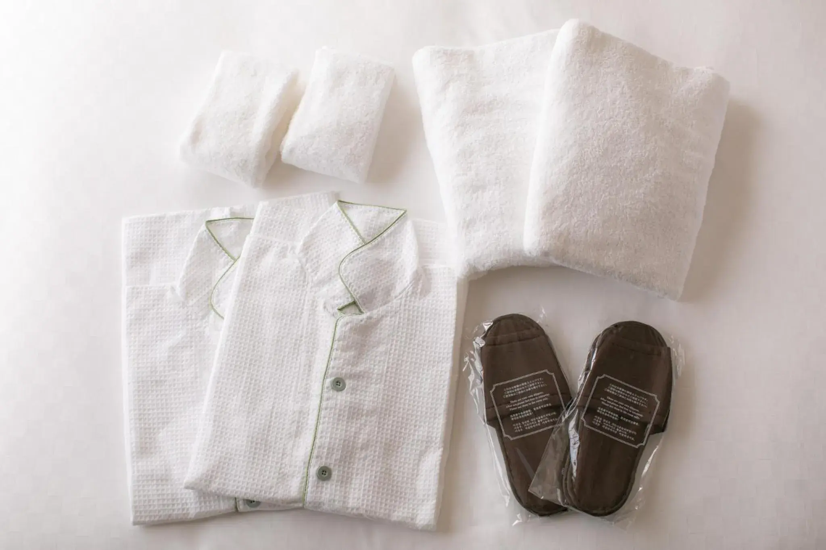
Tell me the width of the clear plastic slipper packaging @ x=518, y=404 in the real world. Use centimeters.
It measures about 12.9 cm.

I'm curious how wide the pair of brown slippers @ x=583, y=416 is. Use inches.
Looks like 10.6 in.

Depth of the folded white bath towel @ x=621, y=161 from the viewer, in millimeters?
1342 mm from the camera.

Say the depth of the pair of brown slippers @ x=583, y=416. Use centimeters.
I'd estimate 131.0 cm.

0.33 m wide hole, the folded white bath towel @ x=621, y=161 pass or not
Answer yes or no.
yes

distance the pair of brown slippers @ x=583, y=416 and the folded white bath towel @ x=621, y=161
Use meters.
Just about 0.350 m.

